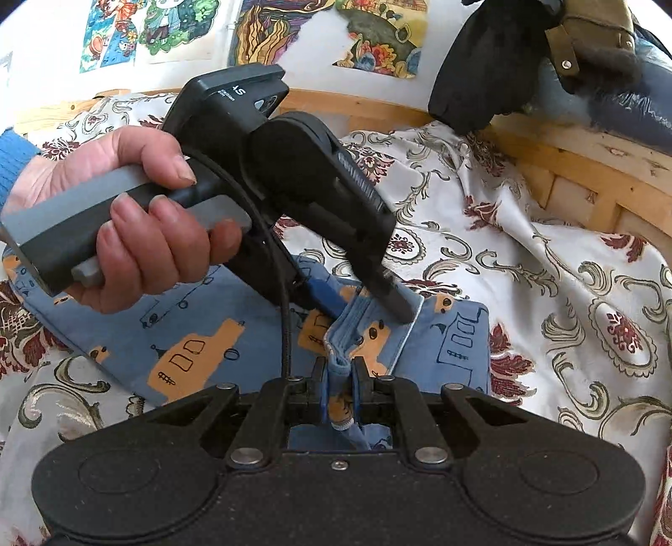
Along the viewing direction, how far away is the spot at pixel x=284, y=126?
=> That's 5.4 inches.
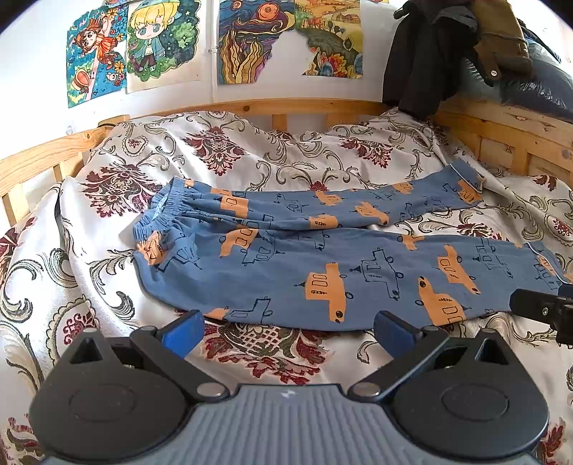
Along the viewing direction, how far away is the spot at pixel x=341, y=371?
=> That's 8.0 inches.
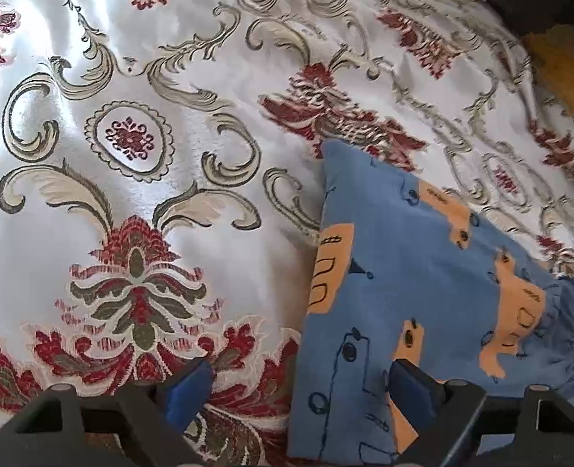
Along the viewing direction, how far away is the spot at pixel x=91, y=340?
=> That's 5.8 inches.
